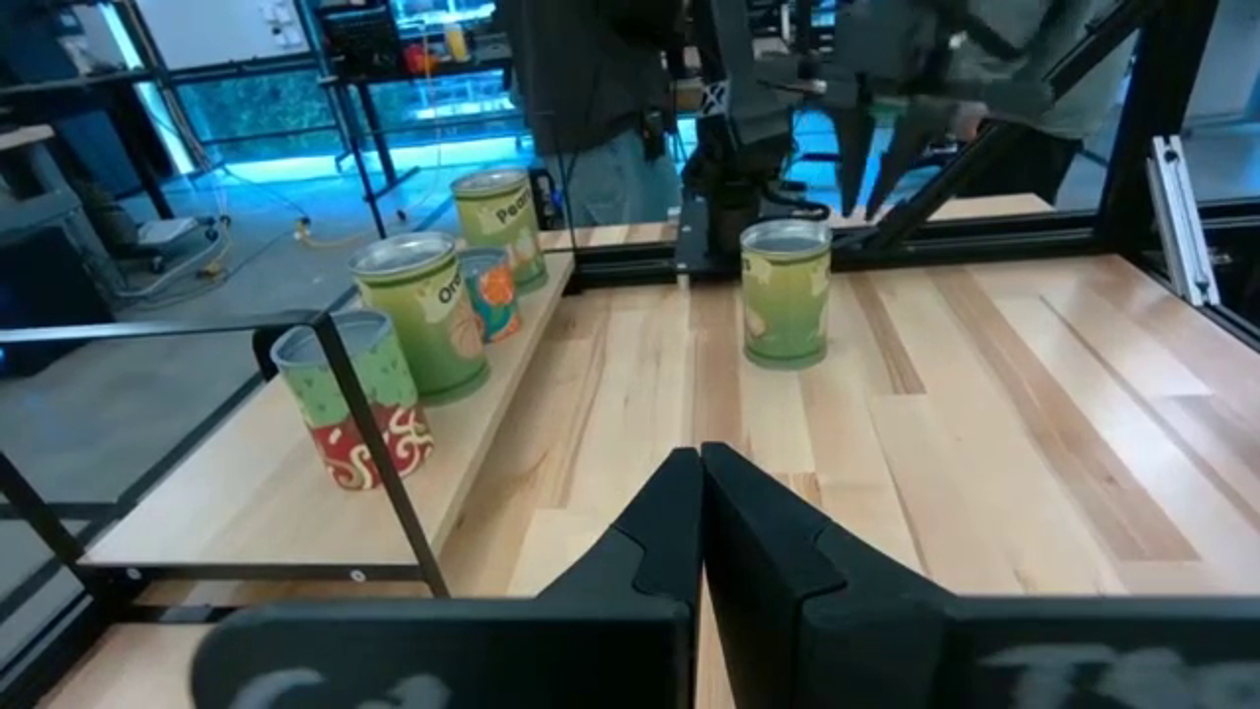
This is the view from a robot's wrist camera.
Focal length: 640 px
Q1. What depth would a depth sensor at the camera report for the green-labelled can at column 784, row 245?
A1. 0.471 m

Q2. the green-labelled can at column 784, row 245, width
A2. 0.063 m

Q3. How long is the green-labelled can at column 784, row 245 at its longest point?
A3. 0.114 m

